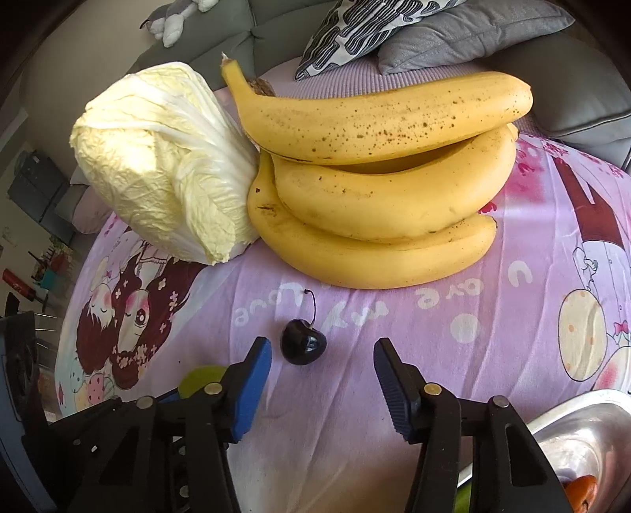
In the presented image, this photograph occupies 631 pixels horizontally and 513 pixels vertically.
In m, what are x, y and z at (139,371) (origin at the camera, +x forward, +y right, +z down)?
(0.188, -0.189, 0.097)

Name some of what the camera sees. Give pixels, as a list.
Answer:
- steel tray (580, 425)

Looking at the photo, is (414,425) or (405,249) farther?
(405,249)

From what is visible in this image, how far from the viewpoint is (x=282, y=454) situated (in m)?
0.125

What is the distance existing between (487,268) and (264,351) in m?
0.149

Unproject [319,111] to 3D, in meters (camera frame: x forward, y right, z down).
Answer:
(0.095, 0.000, -0.079)

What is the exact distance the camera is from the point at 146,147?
0.260 feet

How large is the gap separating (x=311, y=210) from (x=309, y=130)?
0.138ft

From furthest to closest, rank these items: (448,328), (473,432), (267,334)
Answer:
(267,334) → (448,328) → (473,432)

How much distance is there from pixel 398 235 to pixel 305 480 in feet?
0.515

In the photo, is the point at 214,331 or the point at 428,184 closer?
the point at 428,184

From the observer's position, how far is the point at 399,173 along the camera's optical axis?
11.5cm

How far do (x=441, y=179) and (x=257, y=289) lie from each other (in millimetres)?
145

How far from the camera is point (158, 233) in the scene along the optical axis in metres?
0.125

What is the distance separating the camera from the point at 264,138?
107mm

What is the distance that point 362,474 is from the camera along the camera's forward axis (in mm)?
106

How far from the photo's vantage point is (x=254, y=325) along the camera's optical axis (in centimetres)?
16.7

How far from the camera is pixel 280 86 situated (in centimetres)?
37.4
